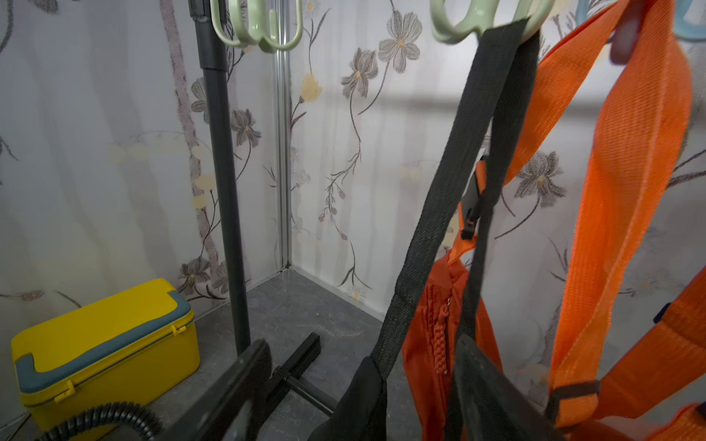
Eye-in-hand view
**Question:** How far are the yellow box at pixel 102,344 and point 285,160 from each other? No need to be exact. Write numbers in words.
**Answer:** five hundred eighty-six millimetres

**Question:** How far are point 443,105 and point 123,83 from each other? No need to be exact. Write numbers in words.
**Answer:** six hundred fifty-one millimetres

**Question:** How far are point 143,103 and point 470,374 from each other? No need to be exact. Write numbers in words.
**Answer:** seven hundred four millimetres

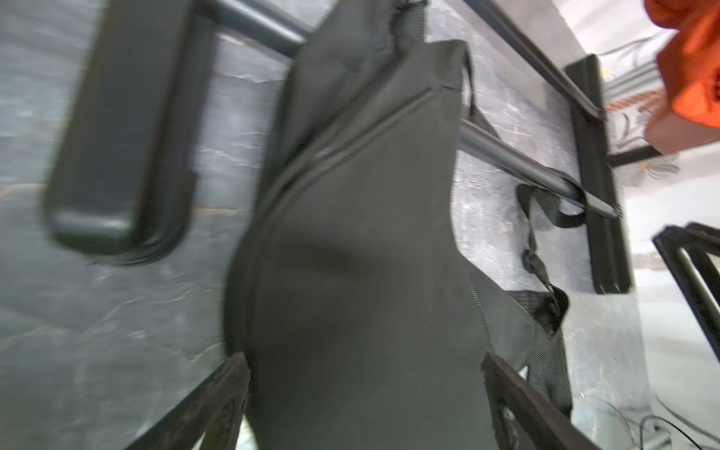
**Question:** How far are point 70,402 and point 576,35 from each other? No need to be exact. Write numbers in words.
**Answer:** eight hundred thirty millimetres

**Question:** How far are point 105,262 and point 459,368 from each other? No need to be exact. Write numbers in words.
**Answer:** two hundred nine millimetres

**Question:** How far are point 517,61 and point 232,281 from each other? No need to be exact. Write numbers in words.
**Answer:** four hundred fifteen millimetres

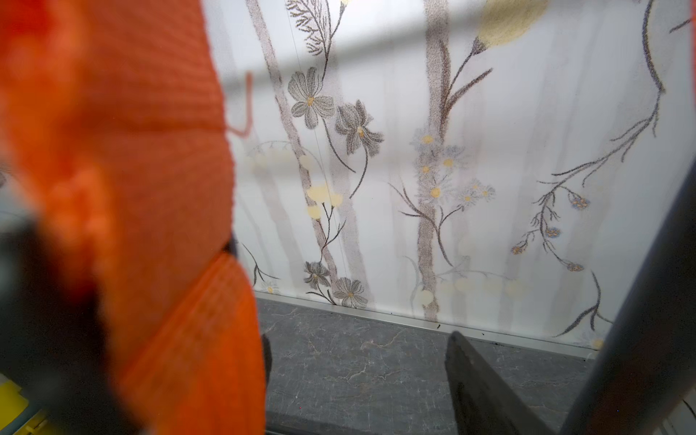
**Question:** How far are point 441,146 and point 274,77 from each other? No need to be exact. Write numbers in words.
**Answer:** three hundred thirty-six millimetres

**Question:** How far are point 314,280 and point 613,220 from each other? No need to be exact. Write numbers in words.
**Answer:** six hundred thirty-two millimetres

**Question:** How far are point 542,260 and point 630,223 from each other? No need to be exact. Write numbers in words.
**Answer:** one hundred twenty-eight millimetres

